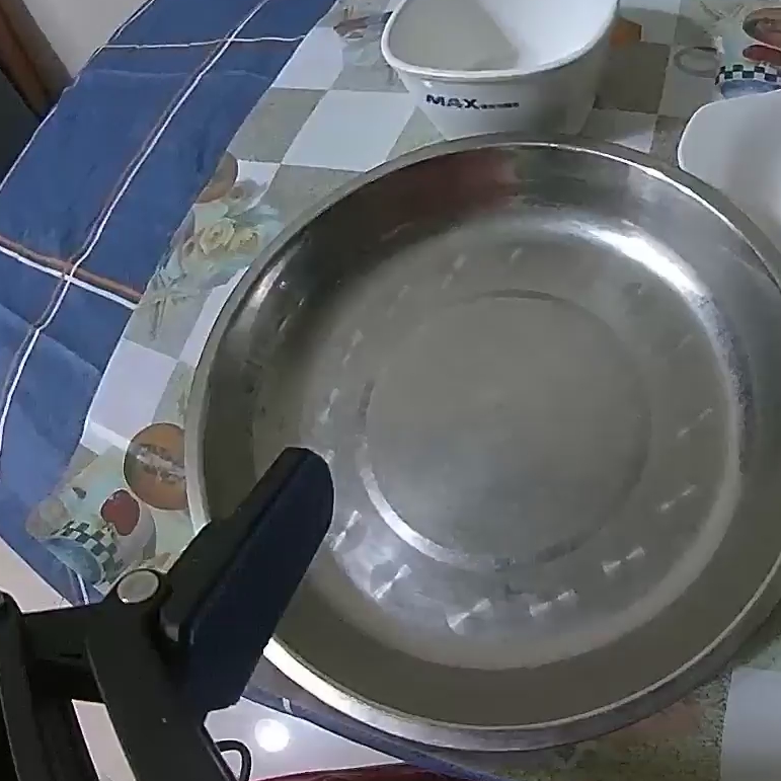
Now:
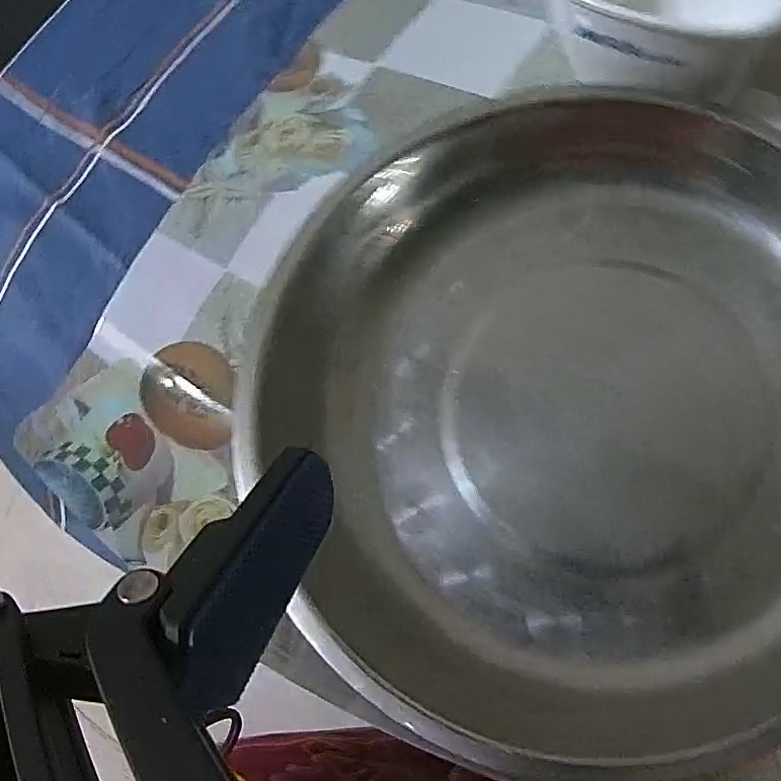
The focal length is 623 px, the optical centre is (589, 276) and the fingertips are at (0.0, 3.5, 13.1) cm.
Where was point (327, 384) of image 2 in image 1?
[256, 442]
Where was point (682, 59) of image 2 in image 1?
[517, 101]
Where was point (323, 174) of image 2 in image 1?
[246, 267]
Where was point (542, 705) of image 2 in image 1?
[461, 685]
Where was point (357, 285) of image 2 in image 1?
[272, 355]
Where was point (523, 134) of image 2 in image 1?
[393, 198]
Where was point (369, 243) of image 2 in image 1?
[277, 318]
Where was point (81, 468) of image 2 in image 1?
[82, 540]
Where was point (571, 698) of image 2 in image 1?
[493, 677]
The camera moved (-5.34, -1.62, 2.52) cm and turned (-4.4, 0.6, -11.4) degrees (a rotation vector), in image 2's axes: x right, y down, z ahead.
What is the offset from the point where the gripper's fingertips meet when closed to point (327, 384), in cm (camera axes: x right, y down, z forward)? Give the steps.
In image 1: (256, 442)
Lens distortion: too large to triangulate
Depth by eye: about 19.8 cm
Right of the camera: about -9.0 cm
Down from the camera: about 3.7 cm
Offset = (right, down, depth) - fingertips = (-9.0, 3.7, 19.8) - (0.0, 3.5, 13.1) = (-9.0, 0.2, 6.7) cm
Between the fingers? no
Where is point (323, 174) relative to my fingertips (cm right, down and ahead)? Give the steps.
In image 1: (246, 267)
Lens distortion: too large to triangulate
Depth by eye: about 25.0 cm
Right of the camera: about -11.5 cm
Down from the camera: about -4.4 cm
Offset = (right, down, depth) - fingertips = (-11.5, -4.4, 25.0) - (0.0, 3.5, 13.1) = (-11.5, -7.9, 11.9) cm
Between the fingers? no
